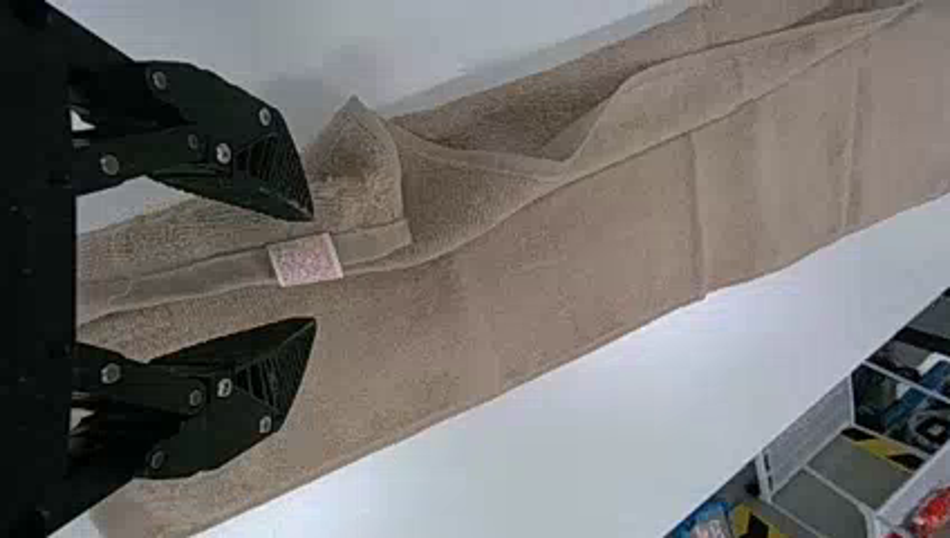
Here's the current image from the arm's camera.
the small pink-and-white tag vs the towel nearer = small pink-and-white tag
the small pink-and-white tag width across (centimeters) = 3.0
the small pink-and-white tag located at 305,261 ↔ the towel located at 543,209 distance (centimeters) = 15.1
